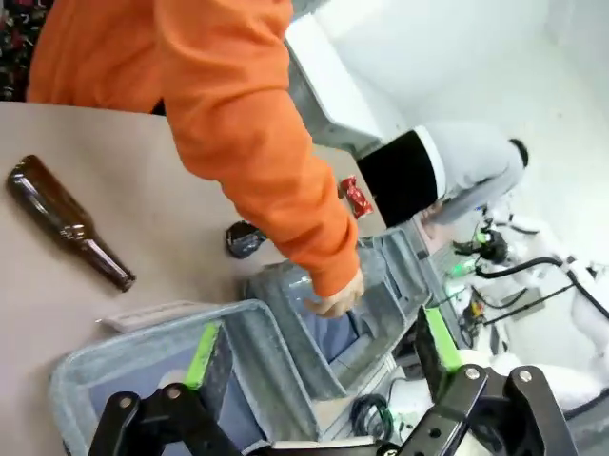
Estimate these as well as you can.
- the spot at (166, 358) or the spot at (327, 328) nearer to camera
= spot at (166, 358)
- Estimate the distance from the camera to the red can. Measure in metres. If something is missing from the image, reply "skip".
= 0.958
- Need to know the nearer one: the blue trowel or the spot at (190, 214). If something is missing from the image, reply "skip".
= skip
